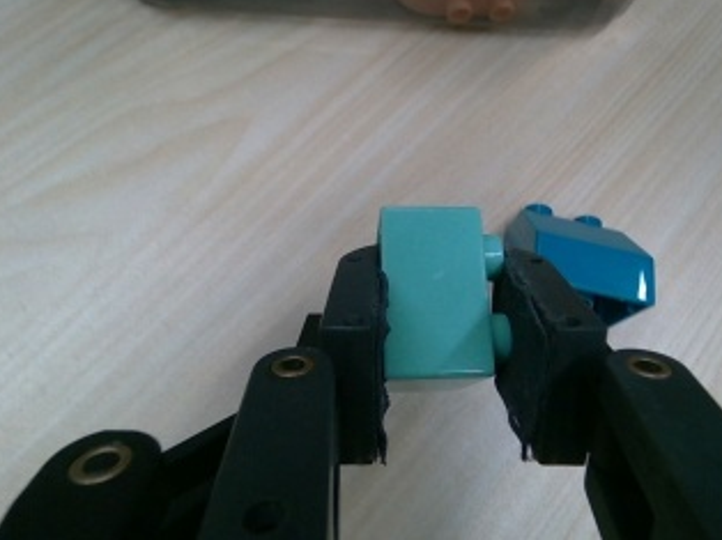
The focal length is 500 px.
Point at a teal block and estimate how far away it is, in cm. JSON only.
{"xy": [440, 258], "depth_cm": 9.7}
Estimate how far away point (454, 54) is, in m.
0.19
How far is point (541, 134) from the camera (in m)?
0.18
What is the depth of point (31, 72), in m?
0.16
